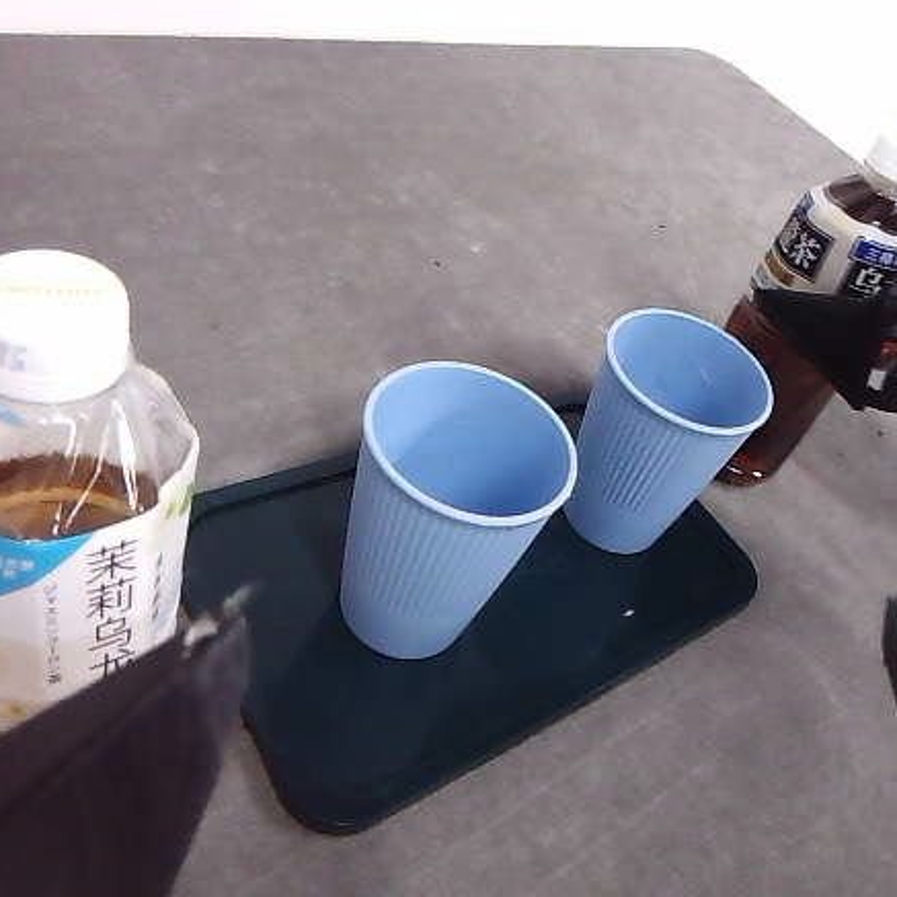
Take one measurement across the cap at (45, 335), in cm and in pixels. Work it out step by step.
Physical size ≈ 3.3 cm
Opposite edges: (45, 251), (45, 401)
Size in the image = 401 − 251 = 150 px
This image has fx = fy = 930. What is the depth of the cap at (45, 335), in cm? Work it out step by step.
Distance = focal length × physical size ÷ size in the image = 930 × 3.3 ÷ 150 = 20.5 cm
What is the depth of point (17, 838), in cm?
8.0
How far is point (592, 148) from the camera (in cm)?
84.4
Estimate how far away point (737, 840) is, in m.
0.40
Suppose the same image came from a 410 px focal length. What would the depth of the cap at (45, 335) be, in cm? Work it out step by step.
Distance = focal length × physical size ÷ size in the image = 410 × 3.3 ÷ 150 = 9.0 cm
